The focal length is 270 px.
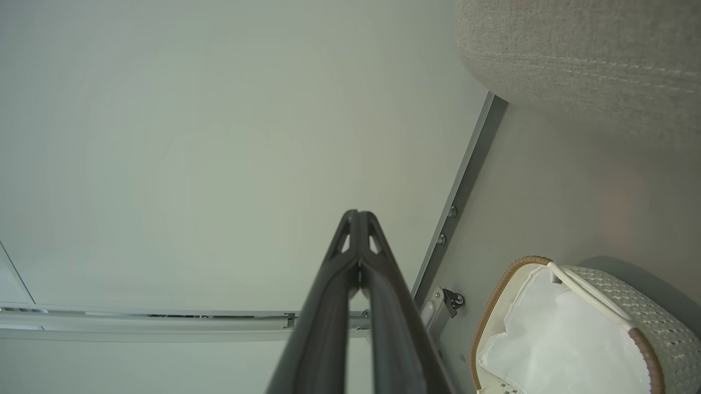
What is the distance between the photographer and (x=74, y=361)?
636 millimetres

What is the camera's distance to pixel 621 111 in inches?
6.33

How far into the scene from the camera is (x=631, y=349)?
31.1 cm

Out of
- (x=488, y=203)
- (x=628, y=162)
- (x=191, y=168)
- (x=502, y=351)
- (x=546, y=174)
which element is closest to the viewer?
(x=628, y=162)

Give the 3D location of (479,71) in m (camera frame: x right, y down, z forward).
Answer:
(0.147, -0.141, 0.301)

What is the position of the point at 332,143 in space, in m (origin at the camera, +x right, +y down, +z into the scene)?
(-0.041, -0.124, 0.636)

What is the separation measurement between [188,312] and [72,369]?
0.29m

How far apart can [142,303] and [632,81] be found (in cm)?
109.5

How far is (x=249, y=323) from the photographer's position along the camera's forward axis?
32.56 inches

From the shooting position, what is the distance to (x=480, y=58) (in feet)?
0.92

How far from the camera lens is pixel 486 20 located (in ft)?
0.81

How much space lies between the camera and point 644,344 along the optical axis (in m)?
0.24

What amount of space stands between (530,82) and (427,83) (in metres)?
0.40

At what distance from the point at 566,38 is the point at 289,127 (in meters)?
0.52

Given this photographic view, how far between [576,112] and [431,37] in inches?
17.12

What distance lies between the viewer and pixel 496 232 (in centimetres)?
66.0

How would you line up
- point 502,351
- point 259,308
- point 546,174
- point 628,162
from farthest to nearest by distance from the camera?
point 259,308 > point 546,174 > point 502,351 > point 628,162

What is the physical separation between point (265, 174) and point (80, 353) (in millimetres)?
677

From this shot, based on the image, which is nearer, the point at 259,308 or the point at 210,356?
the point at 210,356

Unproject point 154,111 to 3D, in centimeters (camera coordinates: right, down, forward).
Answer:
(-40.6, -17.7, 54.7)

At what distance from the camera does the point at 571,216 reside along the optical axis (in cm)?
48.1

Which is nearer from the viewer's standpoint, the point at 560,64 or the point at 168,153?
the point at 560,64

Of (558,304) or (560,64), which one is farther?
(558,304)
